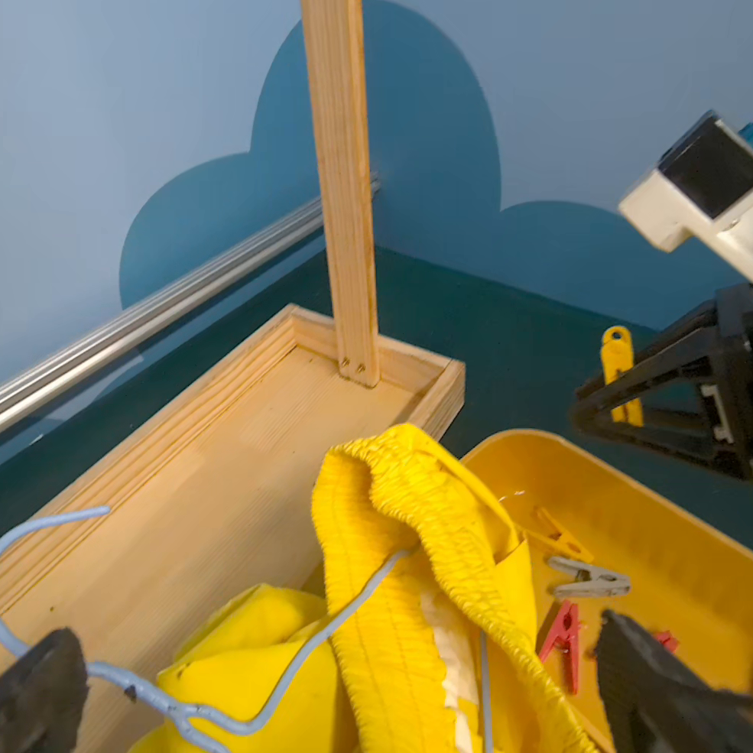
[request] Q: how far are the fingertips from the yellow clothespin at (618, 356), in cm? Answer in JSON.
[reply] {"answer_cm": 23.7}
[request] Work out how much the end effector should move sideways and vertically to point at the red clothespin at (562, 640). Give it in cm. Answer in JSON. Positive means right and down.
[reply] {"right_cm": 15.7, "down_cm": 24.4}
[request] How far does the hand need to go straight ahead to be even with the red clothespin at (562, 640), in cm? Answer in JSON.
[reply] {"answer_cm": 16.7}
